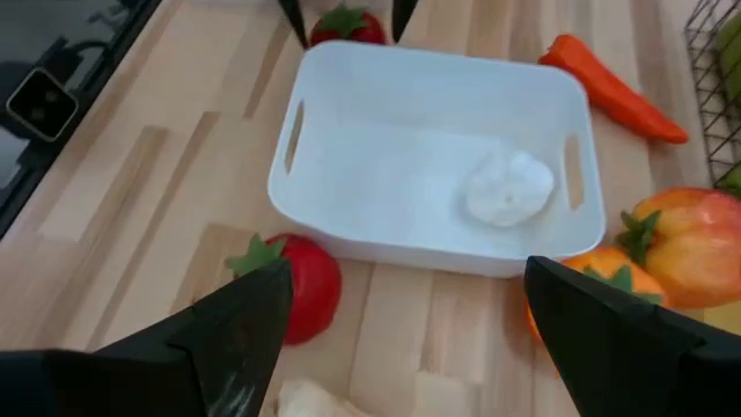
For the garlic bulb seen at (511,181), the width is 5 centimeters.
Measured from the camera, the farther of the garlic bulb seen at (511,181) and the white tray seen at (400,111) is the white tray.
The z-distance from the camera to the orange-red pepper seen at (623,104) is 33 centimeters.
